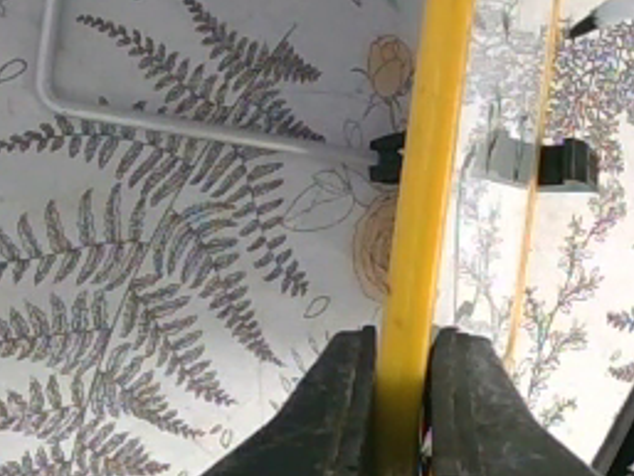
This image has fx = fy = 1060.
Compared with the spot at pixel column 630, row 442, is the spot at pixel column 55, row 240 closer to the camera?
Yes.
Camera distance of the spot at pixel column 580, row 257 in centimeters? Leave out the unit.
37.2
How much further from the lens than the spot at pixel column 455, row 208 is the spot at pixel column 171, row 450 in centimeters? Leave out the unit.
16.5
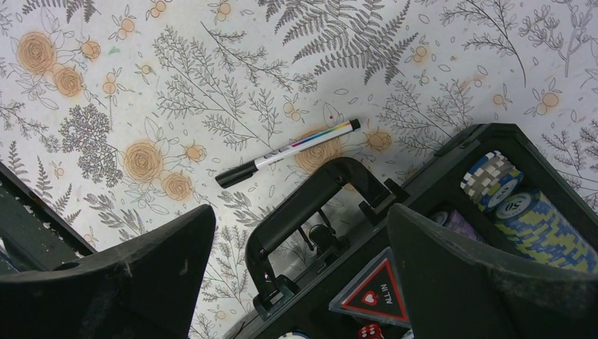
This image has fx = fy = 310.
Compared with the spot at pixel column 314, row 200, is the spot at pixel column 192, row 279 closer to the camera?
Yes.
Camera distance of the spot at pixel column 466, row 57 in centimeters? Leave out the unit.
25.9
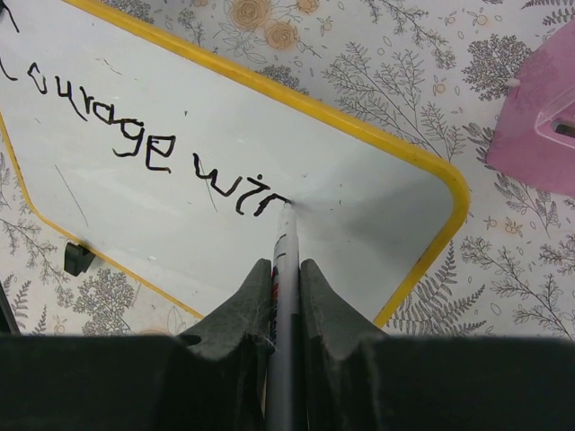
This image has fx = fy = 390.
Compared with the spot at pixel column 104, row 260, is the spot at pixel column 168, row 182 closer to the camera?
Yes.
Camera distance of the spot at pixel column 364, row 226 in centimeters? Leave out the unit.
18.0
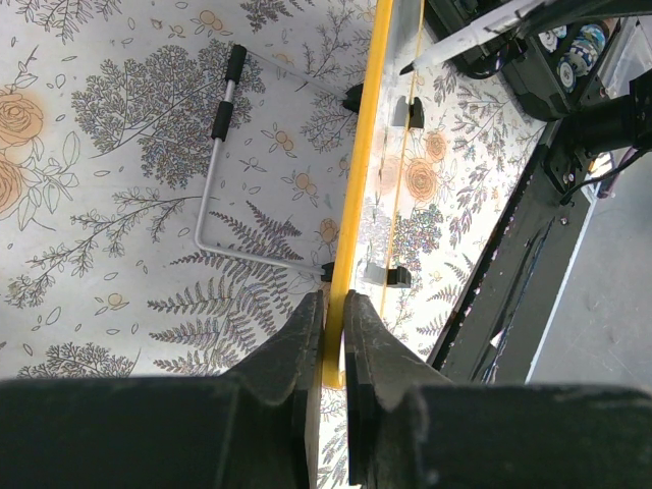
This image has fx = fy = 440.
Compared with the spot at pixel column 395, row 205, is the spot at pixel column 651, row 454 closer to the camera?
Yes.
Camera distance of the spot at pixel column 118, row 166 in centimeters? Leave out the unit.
27.7
